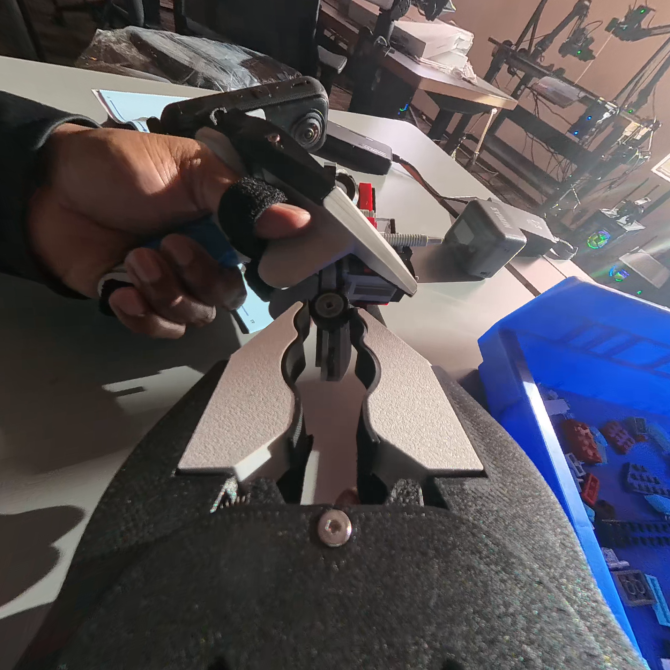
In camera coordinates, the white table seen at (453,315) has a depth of 29.3 cm.
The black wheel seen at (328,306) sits 13.8 cm from the camera.
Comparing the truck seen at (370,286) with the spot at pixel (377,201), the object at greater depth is the spot at pixel (377,201).
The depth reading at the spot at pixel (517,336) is 22.8 cm.
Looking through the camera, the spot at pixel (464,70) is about 124.9 cm away.
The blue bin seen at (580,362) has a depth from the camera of 24.8 cm.
